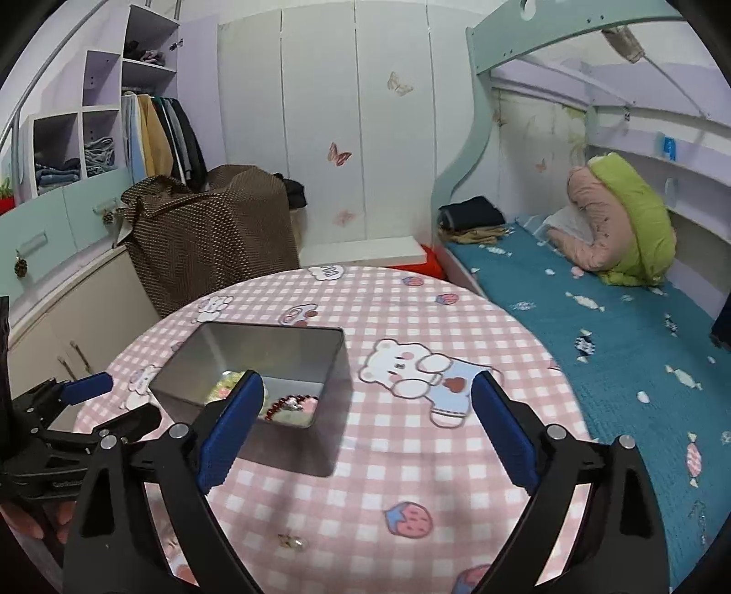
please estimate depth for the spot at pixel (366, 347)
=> The depth is 29.8 centimetres.
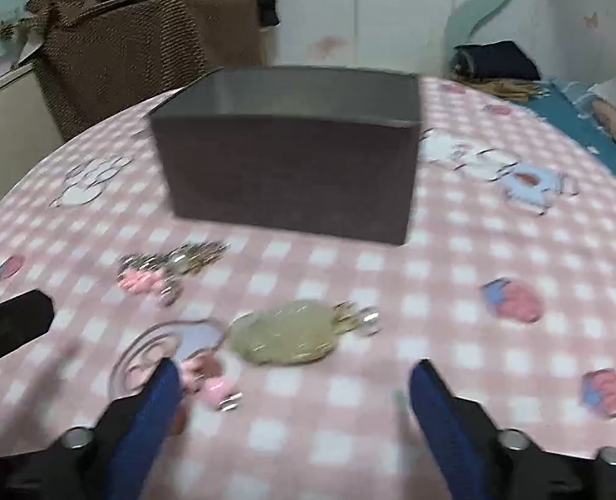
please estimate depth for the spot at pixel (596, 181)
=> The depth is 25.0 centimetres.
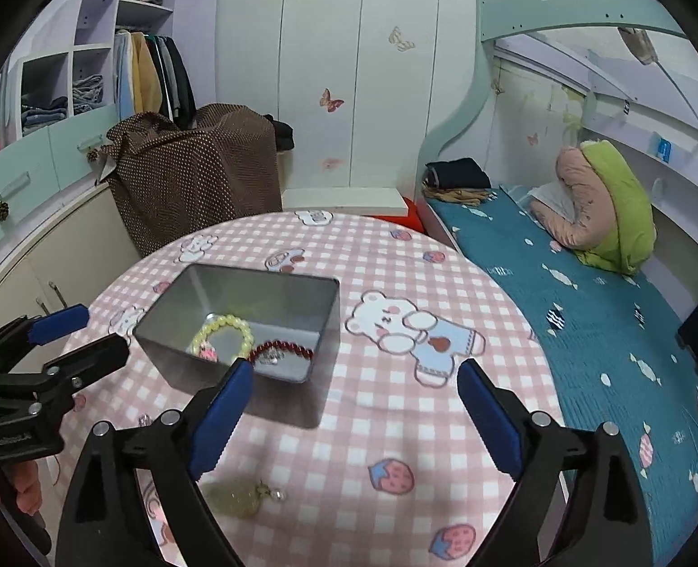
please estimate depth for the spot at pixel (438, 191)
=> The depth is 126.7 centimetres.
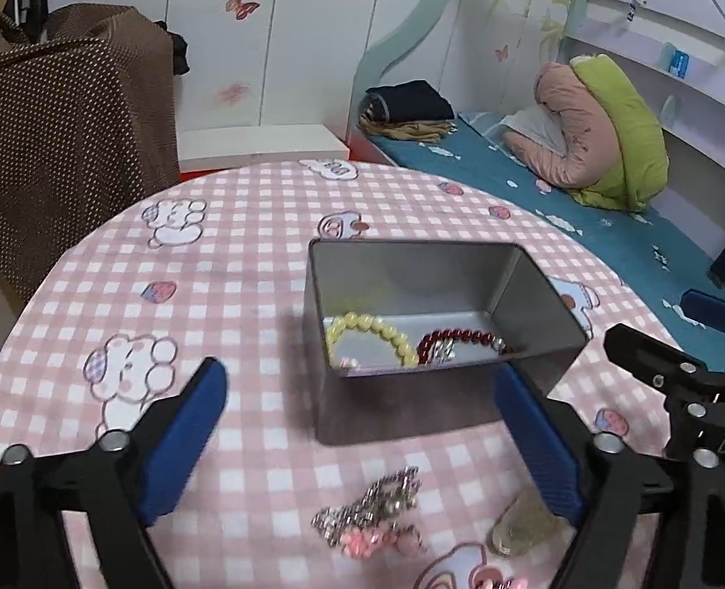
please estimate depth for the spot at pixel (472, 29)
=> The depth is 138.8 centimetres.
